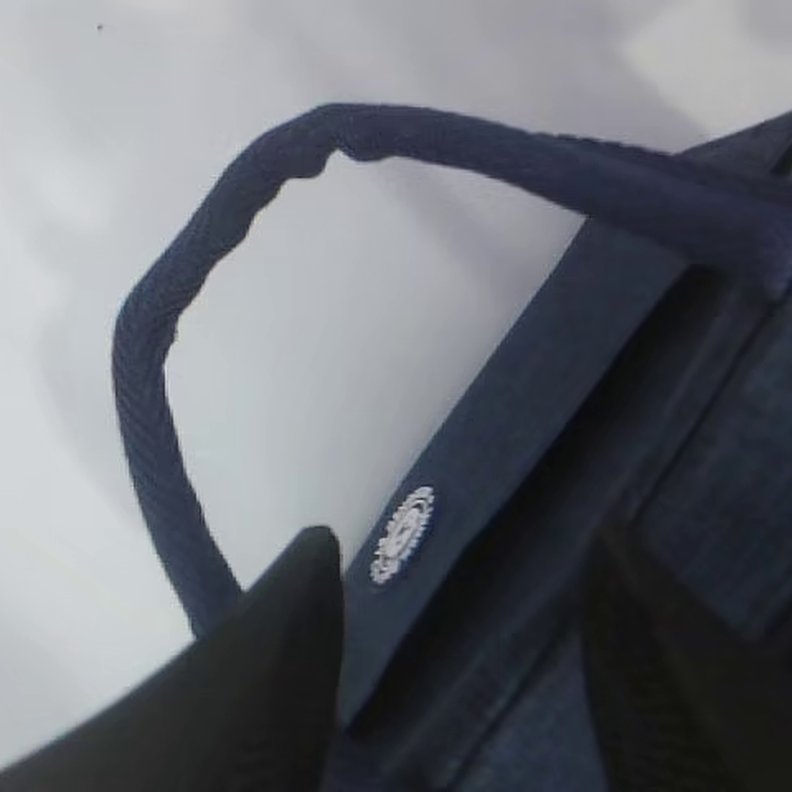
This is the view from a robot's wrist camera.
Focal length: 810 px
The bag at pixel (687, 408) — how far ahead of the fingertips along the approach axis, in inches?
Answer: Along the tool axis, the bag at pixel (687, 408) sits beyond the tool tip by 0.7in.
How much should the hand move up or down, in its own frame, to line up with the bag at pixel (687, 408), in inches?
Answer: From the hand camera's perspective, the bag at pixel (687, 408) is offset from the gripper centerline by 1.0in up.
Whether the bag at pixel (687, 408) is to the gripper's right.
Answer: Yes
